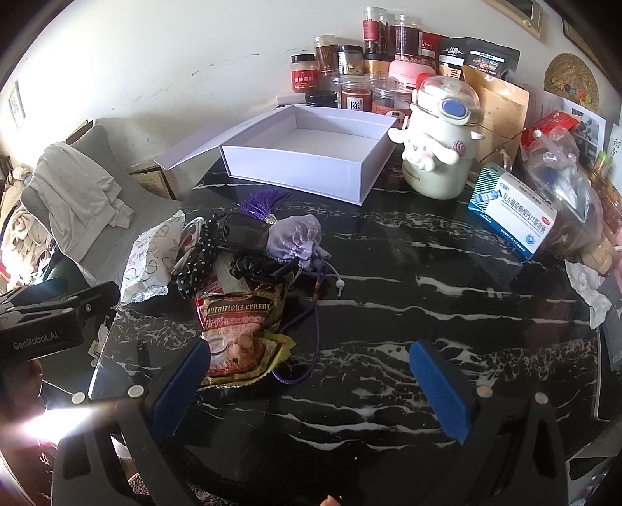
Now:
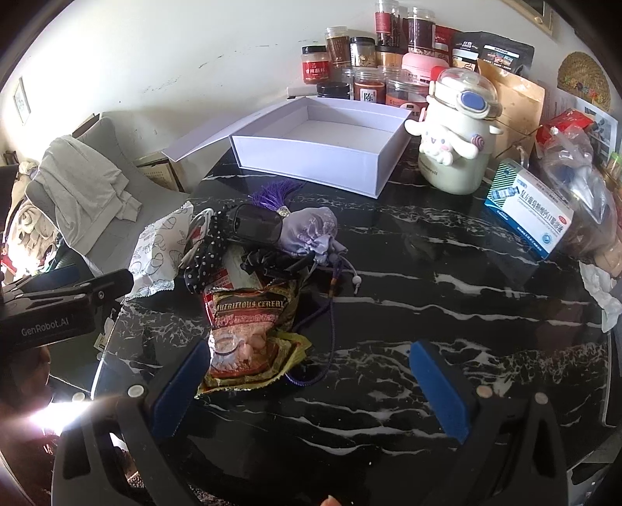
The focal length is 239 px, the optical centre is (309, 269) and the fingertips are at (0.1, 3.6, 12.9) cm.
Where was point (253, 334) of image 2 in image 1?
[241, 335]
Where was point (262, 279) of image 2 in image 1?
[250, 284]
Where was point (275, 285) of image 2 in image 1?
[262, 289]
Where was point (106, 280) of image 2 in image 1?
[93, 293]
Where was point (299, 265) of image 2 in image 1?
[284, 270]
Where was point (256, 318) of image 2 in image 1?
[244, 320]
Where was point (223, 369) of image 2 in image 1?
[214, 368]
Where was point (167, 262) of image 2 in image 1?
[160, 268]
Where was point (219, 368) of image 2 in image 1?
[210, 367]
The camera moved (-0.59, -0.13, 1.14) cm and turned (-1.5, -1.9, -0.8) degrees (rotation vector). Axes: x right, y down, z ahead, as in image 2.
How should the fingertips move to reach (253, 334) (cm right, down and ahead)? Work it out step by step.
Same point in image 1: (241, 335)
Lens distortion: small
Corrected for the turn = (241, 335) rotated by (1.5, 1.9, 0.8) degrees = (249, 327)
Parallax in y = 327 − 334 = -7 px, too small to triangulate
Depth by eye ≈ 14.3 cm
Right of the camera ≈ -3.5 cm
Down from the camera ≈ 4.1 cm
Offset = (right, down, depth) − fingertips = (-3.5, 4.1, 14.3) − (0.1, 3.6, 12.9) = (-3.6, 0.5, 1.4) cm
If I closed now, would that point be between the fingertips? maybe
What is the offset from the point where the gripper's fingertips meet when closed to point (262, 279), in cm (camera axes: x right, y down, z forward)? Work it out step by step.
Same point in image 1: (250, 284)
Lens distortion: small
Corrected for the turn = (250, 284) rotated by (1.5, 1.9, 0.8) degrees = (258, 277)
Parallax in x = 258 − 262 = -4 px, too small to triangulate
Depth by eye ≈ 21.3 cm
Right of the camera ≈ -4.3 cm
Down from the camera ≈ 1.0 cm
Offset = (right, down, depth) − fingertips = (-4.3, 1.0, 21.3) − (0.1, 3.6, 12.9) = (-4.4, -2.6, 8.4) cm
If I closed now, would that point be between the fingertips? no
